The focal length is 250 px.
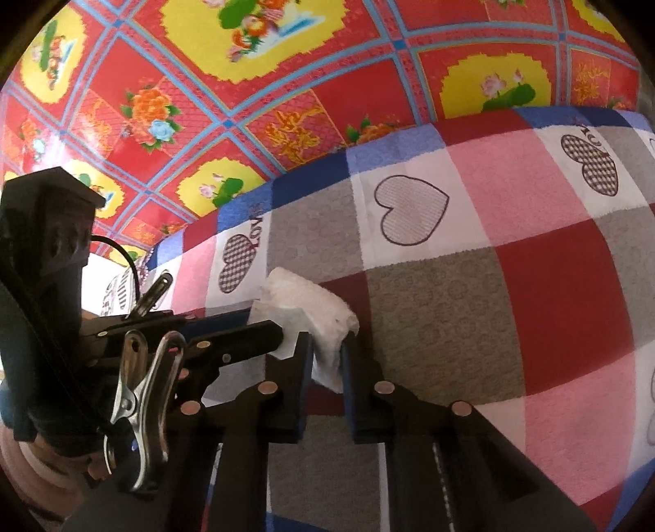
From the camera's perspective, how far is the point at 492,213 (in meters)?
0.118

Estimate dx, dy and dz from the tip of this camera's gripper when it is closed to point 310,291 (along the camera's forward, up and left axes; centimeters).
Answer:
(0.8, 2.7, 1.1)

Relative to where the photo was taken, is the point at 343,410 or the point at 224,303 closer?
the point at 343,410

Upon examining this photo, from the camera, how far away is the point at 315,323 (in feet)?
0.407

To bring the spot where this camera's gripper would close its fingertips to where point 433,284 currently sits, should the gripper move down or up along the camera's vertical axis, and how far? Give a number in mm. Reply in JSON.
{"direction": "up", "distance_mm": 31}

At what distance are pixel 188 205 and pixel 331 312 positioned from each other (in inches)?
9.69

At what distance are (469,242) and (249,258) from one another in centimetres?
16.1

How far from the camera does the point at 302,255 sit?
17.3 cm

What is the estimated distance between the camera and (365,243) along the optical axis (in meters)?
0.152

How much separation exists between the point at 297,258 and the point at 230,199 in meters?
0.146

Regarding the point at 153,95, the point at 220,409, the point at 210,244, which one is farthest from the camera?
the point at 210,244

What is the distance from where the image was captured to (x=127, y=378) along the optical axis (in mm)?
67

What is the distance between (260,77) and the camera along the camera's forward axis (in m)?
0.138

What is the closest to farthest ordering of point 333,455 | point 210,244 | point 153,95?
1. point 333,455
2. point 153,95
3. point 210,244

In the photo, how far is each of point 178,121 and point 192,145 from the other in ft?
0.099

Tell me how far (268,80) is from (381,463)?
25.0cm

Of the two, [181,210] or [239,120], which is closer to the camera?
[239,120]

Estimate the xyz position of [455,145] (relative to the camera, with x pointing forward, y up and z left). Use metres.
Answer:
(0.144, 0.090, -0.089)

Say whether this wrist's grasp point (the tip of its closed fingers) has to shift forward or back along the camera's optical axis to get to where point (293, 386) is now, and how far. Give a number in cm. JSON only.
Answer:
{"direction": "back", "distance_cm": 4.9}

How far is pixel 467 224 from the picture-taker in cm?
12.4

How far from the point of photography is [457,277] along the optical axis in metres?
0.118

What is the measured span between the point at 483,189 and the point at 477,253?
4.4cm

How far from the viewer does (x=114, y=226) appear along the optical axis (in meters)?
0.284

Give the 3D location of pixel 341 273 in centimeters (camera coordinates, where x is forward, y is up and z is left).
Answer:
(15.2, 0.0, -0.8)

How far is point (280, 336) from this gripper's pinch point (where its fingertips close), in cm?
2.9

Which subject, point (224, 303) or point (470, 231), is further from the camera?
point (224, 303)

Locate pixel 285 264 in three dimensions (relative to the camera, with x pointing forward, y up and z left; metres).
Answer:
(0.177, 0.007, 0.030)
